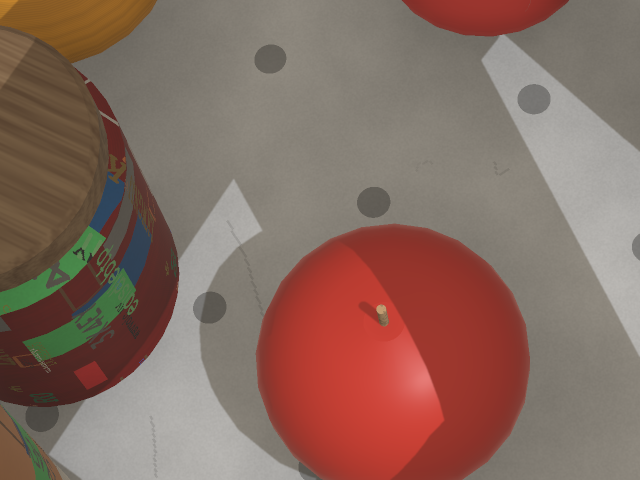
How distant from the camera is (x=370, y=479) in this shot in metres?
0.516

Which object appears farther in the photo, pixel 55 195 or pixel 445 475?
pixel 445 475

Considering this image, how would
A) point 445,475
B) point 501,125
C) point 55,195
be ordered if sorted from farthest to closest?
point 501,125, point 445,475, point 55,195

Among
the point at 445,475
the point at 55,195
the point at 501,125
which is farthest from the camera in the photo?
the point at 501,125

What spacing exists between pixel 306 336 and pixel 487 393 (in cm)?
4.9

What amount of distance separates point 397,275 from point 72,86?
9.7 cm

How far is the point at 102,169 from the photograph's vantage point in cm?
49.3

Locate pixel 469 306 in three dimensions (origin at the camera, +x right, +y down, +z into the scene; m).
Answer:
(0.039, 0.017, 0.510)

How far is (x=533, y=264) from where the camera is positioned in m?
0.579

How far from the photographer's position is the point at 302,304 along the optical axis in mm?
515

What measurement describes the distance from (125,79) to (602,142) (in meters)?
0.149

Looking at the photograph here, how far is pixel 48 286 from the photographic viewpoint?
0.495m

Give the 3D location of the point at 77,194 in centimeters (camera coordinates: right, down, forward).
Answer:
(-6.0, -1.1, 48.3)

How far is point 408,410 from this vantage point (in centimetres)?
50.2

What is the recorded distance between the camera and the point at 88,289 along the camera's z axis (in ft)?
1.670

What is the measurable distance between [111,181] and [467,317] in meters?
0.098

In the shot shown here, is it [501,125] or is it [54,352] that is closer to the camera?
[54,352]

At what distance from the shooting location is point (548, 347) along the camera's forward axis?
22.42 inches

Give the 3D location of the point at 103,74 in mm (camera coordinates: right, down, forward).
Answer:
(-68, -52, 615)

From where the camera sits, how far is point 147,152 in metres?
0.604

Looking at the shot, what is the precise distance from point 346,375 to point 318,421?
15mm

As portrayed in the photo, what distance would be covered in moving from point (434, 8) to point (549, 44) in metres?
0.050
